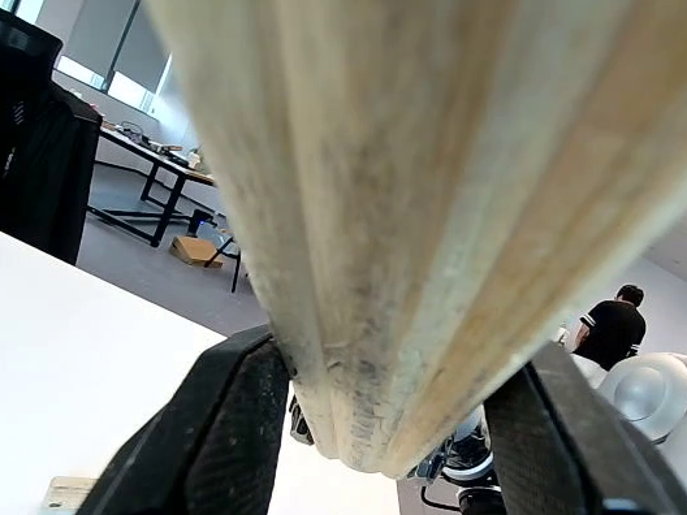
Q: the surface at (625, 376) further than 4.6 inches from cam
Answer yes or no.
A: Yes
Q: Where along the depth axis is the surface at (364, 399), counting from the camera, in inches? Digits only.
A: 3.0
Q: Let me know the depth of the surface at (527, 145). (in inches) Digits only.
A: 1.7
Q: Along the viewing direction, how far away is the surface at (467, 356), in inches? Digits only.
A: 2.4
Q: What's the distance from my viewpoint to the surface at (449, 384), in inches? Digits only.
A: 2.7
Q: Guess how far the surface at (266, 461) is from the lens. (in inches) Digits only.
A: 3.0
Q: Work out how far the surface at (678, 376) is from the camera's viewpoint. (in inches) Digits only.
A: 9.9
